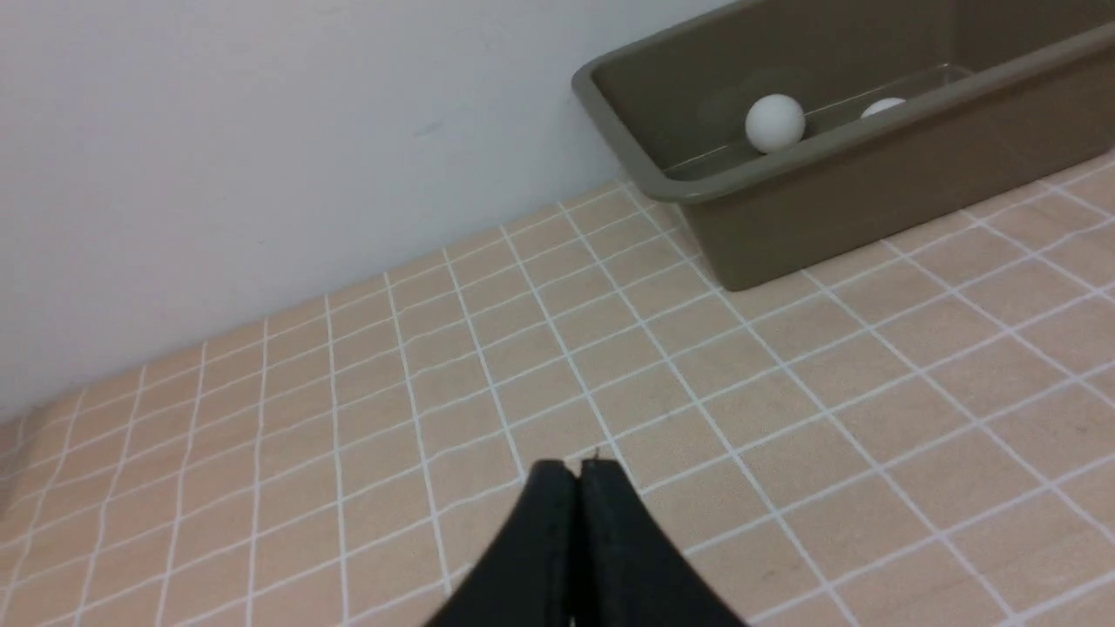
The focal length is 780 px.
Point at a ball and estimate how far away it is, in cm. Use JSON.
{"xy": [776, 116], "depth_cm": 53.8}
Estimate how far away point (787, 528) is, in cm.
32.4
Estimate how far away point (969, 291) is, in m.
0.40
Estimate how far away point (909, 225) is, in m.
0.45
